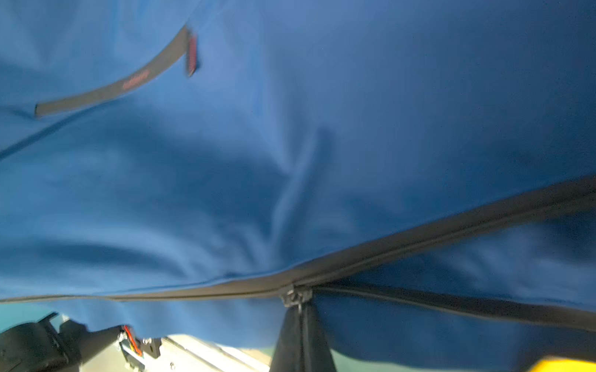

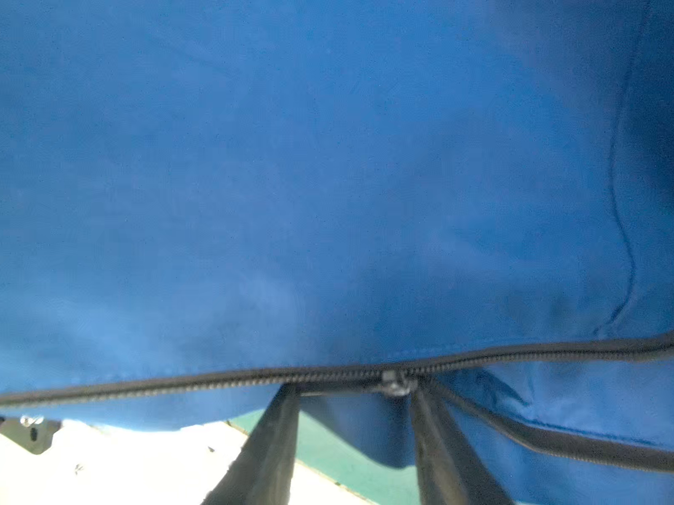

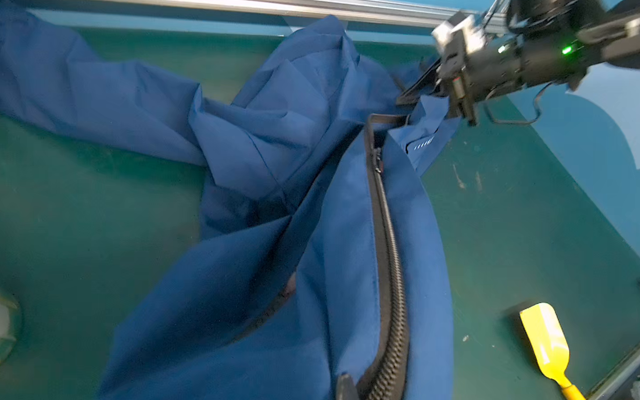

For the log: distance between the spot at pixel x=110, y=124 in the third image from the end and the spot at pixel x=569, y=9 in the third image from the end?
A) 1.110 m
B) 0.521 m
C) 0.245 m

C) 0.245 m

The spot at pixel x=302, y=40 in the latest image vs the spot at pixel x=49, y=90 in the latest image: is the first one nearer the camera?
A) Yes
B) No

B) No

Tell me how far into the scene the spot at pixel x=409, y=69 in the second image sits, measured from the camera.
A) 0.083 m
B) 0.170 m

A) 0.083 m

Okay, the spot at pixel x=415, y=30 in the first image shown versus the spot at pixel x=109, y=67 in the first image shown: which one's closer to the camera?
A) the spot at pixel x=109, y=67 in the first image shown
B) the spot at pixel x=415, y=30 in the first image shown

B) the spot at pixel x=415, y=30 in the first image shown

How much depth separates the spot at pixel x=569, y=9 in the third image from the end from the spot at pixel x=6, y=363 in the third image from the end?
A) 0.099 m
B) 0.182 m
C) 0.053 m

B) 0.182 m

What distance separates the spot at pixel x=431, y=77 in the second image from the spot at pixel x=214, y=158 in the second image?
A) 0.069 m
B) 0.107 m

A) 0.069 m

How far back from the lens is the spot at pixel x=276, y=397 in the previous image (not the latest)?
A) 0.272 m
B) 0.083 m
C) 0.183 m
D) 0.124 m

B) 0.083 m

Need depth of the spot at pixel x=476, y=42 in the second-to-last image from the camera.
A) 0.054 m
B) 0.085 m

B) 0.085 m

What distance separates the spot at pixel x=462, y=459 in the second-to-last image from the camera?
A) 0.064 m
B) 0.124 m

A) 0.064 m

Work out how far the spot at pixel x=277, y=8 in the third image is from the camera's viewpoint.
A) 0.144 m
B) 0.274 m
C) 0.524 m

C) 0.524 m

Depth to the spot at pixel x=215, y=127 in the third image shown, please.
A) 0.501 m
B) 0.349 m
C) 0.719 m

B) 0.349 m

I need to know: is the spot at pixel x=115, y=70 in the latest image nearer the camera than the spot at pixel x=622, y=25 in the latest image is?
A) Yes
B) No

B) No

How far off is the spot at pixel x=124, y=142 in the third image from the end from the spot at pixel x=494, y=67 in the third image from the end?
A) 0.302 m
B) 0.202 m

B) 0.202 m

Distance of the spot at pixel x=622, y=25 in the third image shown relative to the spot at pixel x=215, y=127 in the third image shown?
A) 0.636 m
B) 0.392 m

B) 0.392 m

